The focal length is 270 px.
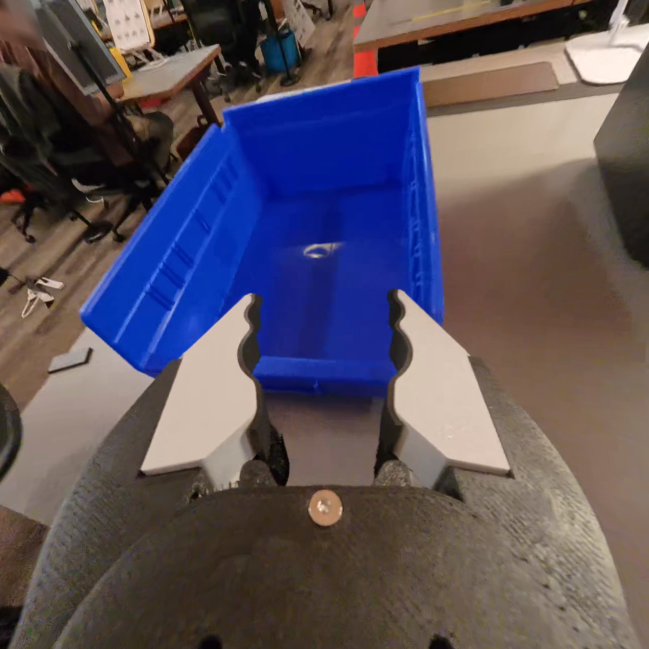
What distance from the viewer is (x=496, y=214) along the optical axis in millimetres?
277

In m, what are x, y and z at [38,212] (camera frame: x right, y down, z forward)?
(-2.878, -1.129, 2.742)

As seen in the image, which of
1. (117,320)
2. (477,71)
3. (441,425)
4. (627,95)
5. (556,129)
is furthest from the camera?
(477,71)

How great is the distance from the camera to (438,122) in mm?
389

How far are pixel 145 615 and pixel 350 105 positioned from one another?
1.200 ft

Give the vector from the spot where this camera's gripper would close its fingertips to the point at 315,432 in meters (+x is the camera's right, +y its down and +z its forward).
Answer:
(-0.007, 0.096, 0.051)

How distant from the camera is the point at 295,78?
123.26 inches

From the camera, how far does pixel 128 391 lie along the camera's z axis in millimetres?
260

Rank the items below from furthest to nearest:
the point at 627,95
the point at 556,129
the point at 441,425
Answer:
the point at 556,129 > the point at 627,95 > the point at 441,425

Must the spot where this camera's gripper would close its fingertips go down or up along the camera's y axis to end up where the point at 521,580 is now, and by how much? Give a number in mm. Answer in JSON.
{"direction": "down", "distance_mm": 56}

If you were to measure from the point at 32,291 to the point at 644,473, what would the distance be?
113.52 inches

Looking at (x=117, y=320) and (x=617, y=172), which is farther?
(x=617, y=172)

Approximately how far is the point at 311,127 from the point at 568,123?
30.8cm

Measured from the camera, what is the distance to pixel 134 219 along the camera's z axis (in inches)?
86.39

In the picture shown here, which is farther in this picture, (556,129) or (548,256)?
(556,129)

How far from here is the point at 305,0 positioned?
15.695ft

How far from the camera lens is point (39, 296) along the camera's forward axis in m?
1.884

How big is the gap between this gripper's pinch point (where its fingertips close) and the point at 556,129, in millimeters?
393

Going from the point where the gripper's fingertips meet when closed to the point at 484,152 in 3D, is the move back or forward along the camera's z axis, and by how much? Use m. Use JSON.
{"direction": "forward", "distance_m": 0.180}

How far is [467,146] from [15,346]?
100.04 inches

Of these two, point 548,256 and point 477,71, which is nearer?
point 548,256

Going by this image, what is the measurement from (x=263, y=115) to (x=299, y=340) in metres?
0.257

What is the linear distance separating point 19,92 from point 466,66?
1810mm

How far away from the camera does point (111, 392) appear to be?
26.4 cm

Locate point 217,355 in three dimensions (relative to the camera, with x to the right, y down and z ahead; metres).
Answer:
(-0.036, 0.010, 0.092)

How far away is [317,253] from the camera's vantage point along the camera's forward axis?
0.984ft

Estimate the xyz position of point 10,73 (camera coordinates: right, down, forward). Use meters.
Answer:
(-1.316, -1.050, 1.141)
